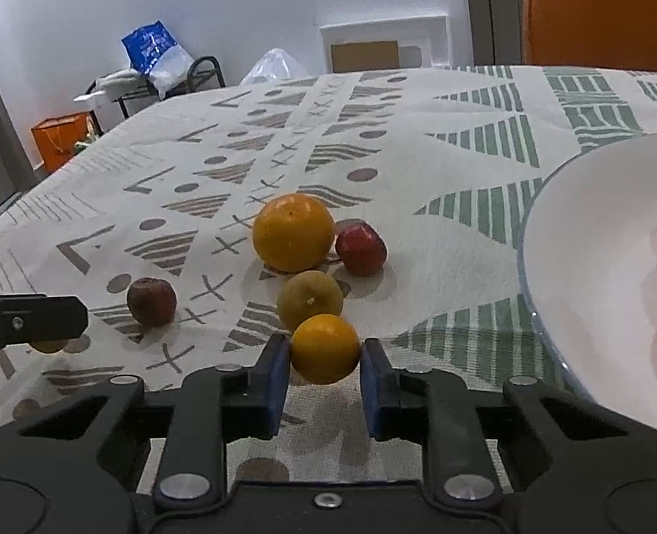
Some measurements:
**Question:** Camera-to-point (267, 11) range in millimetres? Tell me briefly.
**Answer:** The photo places point (267, 11) at a depth of 1635 mm.

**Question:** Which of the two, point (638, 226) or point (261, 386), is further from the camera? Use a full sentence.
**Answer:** Between point (638, 226) and point (261, 386), the more distant from the lens is point (638, 226).

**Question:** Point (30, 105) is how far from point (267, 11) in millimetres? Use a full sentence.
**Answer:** The vector from point (267, 11) to point (30, 105) has a length of 1633 mm.

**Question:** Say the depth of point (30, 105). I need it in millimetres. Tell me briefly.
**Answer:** The camera depth at point (30, 105) is 2295 mm.

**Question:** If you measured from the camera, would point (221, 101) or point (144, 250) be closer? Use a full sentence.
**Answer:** Of the two, point (221, 101) and point (144, 250), the one nearest the camera is point (144, 250).

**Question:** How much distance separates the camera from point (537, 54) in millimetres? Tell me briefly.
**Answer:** The photo places point (537, 54) at a depth of 526 mm.

